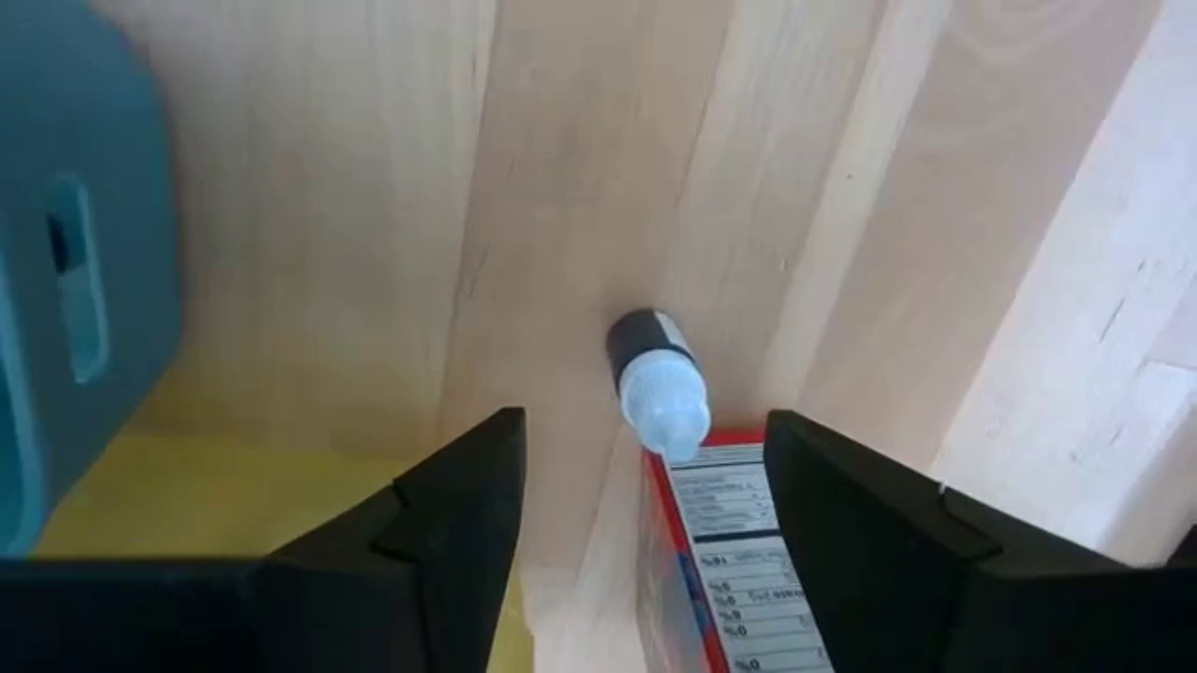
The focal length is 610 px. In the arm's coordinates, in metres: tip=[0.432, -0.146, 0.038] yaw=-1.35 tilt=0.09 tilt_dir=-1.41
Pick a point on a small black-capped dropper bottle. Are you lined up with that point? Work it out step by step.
Small black-capped dropper bottle: at (657, 382)
Going straight down, the gripper lands at: (646, 414)
Error right in the picture ≈ 0.002 m
Error up in the picture ≈ 0.005 m
Picture right, in the arm's axes = (cos(yaw), sin(yaw)) = (cos(-1.35), sin(-1.35)) = (0.219, -0.976)
Picture up, in the arm's axes = (-sin(yaw), cos(yaw)) = (0.976, 0.219)
Move = error right × picture right + error up × picture up = 0.002 × (0.219, -0.976) + 0.005 × (0.976, 0.219) = (0.005, -0.001) m
Target = tip + move = (0.432, -0.146) + (0.005, -0.001) = (0.437, -0.147) m
Distance to move = √(0.005² + (-0.001)²) = 0.005 m
Lined up (within 0.02 m)? 0.005 < 0.02, so yes
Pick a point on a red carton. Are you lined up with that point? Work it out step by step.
Red carton: at (737, 559)
Going straight down, the gripper lands at: (646, 414)
Error right in the picture ≈ 0.016 m
Error up in the picture ≈ -0.027 m
Picture right, in the arm's axes = (cos(yaw), sin(yaw)) = (cos(-1.35), sin(-1.35)) = (0.219, -0.976)
Picture up, in the arm's axes = (-sin(yaw), cos(yaw)) = (0.976, 0.219)
Move = error right × picture right + error up × picture up = 0.016 × (0.219, -0.976) + (-0.027) × (0.976, 0.219) = (-0.023, -0.022) m
Target = tip + move = (0.432, -0.146) + (-0.023, -0.022) = (0.409, -0.168) m
Distance to move = √((-0.023)² + (-0.022)²) = 0.032 m
Lined up (within 0.02 m)? 0.032 ≥ 0.02, so no
